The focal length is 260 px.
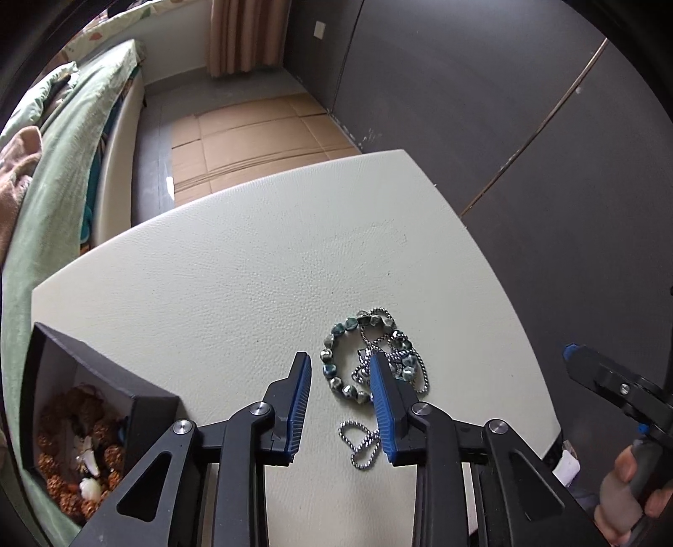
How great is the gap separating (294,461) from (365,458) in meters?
0.047

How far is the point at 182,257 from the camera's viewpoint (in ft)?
0.554

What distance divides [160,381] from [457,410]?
0.214 m

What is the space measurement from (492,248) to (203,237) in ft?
2.041

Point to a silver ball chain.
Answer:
(362,446)

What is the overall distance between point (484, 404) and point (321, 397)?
0.435 ft

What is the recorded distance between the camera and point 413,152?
667 mm

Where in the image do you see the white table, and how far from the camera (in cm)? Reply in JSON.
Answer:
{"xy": [231, 274], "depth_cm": 17.3}

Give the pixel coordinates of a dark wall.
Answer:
(484, 84)

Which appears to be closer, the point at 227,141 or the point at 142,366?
the point at 142,366

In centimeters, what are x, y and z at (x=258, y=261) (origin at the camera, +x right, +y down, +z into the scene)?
(-5.8, -2.2, 18.0)

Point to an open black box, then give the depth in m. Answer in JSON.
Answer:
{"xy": [139, 398], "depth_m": 0.086}

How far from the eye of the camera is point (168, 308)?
0.507 ft

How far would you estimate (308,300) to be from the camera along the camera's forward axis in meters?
0.177

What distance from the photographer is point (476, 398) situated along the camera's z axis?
0.173m

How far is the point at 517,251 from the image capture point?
490 mm

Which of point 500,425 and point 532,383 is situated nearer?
point 500,425

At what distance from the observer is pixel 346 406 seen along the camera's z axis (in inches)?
6.19

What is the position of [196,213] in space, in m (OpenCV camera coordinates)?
(-0.117, -0.065, 0.183)

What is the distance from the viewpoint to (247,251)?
0.595 ft

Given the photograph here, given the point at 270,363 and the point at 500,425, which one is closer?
the point at 500,425

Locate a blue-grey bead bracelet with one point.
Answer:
[337,370]
